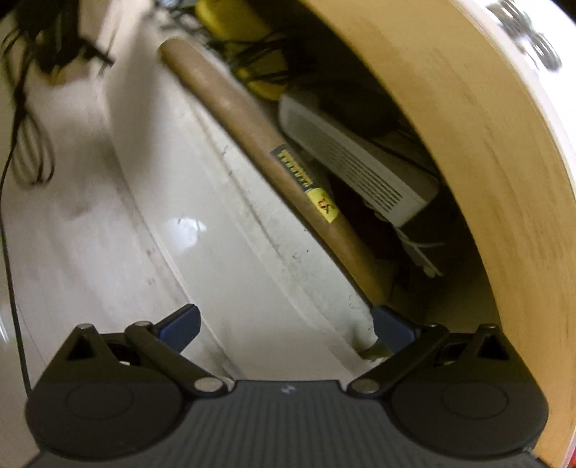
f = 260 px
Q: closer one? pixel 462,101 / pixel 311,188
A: Pixel 462,101 is closest.
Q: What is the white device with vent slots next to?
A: A brown cylindrical object
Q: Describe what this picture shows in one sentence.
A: A tilted view past two black gripper fingers shows a pale wooden surface, a brown cylindrical object with a yellow and black label, a white vented device and some dark cables beside a glossy white surface.
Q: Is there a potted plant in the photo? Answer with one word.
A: No
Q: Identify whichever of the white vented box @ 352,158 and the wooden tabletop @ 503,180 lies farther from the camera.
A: My answer is the white vented box.
